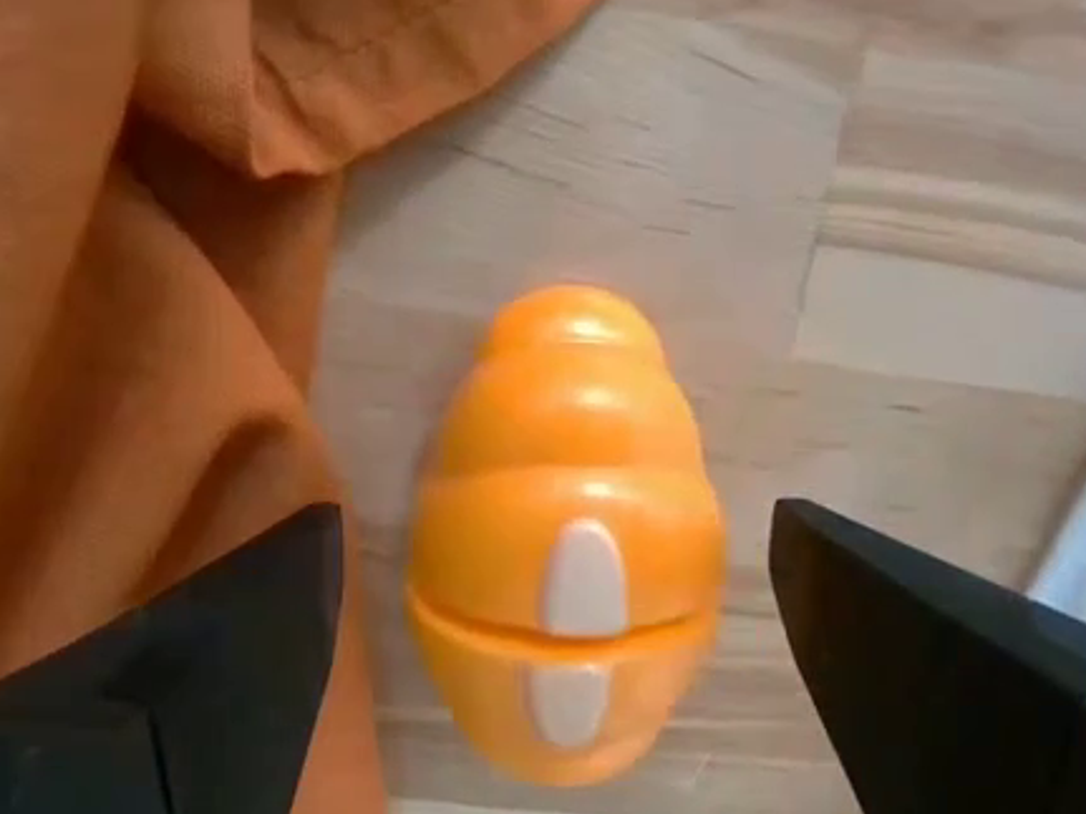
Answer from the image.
Quick one: is the orange toy at (565, 573) under 2 centimetres wide? Write 1 for yes and 0 for no.
0

Determine the length of the orange toy at (565, 573). Answer in a sentence.
The length of the orange toy at (565, 573) is about 6.5 centimetres.

Q: distance between the orange toy at (565, 573) and the orange cloth at (16, 137)? Answer in a sentence.
The real-world distance between the orange toy at (565, 573) and the orange cloth at (16, 137) is approximately 6.9 centimetres.

From where the camera stands, is the orange cloth at (16, 137) or the orange toy at (565, 573) closer? Answer in a sentence.
In the comparison between the orange cloth at (16, 137) and the orange toy at (565, 573), the closer to the camera is the orange cloth.

